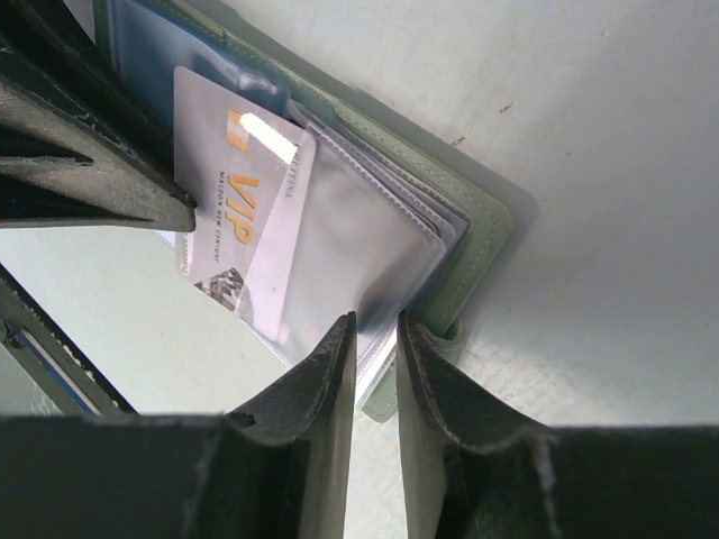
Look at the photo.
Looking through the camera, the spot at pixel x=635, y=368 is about 118 mm away.
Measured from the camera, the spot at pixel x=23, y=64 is 139 mm away.
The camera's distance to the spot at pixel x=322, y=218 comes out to 149 mm.
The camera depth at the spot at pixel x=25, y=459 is 32 mm.
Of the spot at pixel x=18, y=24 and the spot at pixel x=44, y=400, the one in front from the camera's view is the spot at pixel x=18, y=24.
